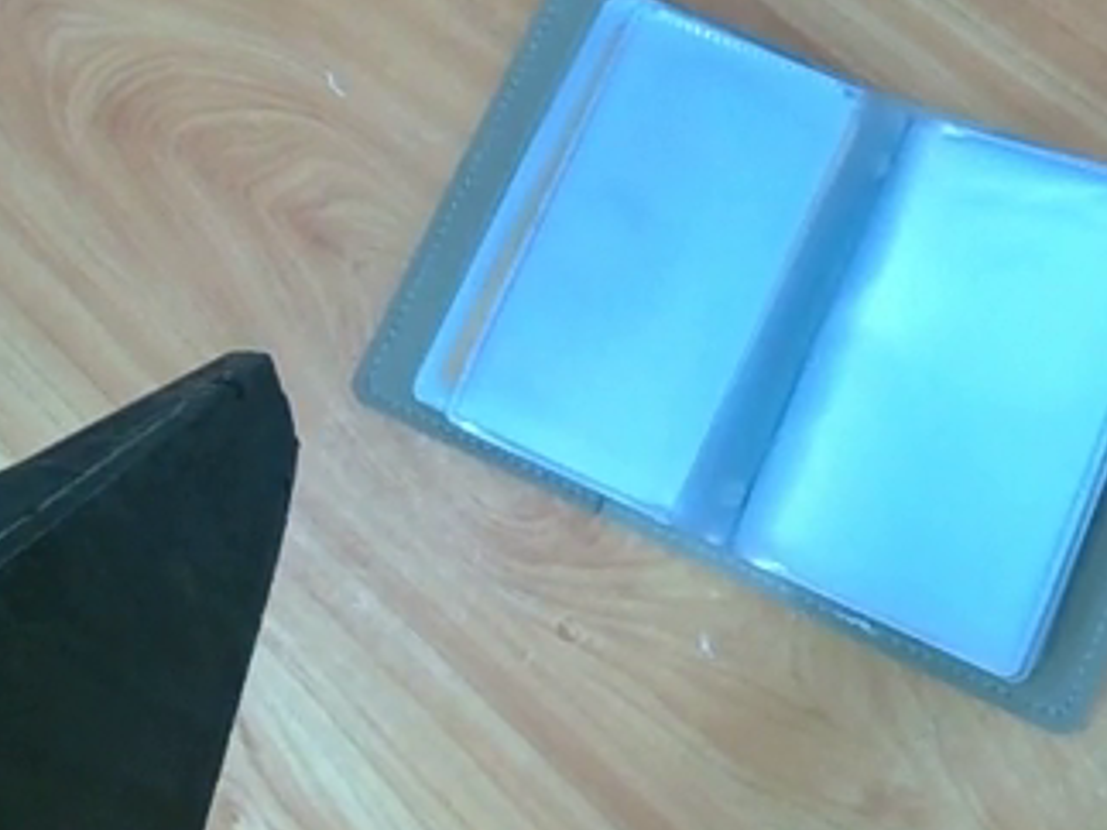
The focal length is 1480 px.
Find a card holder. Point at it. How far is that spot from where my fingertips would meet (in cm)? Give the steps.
Where the fingertips would meet: at (662, 400), depth ≈ 14.9 cm
Card holder: at (793, 313), depth ≈ 29.4 cm
Forward = object depth − fingertip depth = 29.4 − 14.9 = 14.5 cm
Right of the fingertips ≈ 2.0 cm
Down from the fingertips ≈ 0.0 cm
Distance = √(forward² + right² + down²) = √(14.5² + 2.0² + 0.0²) = 14.6 cm
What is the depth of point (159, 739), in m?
0.117
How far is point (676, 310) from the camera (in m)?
0.295
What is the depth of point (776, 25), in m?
0.319
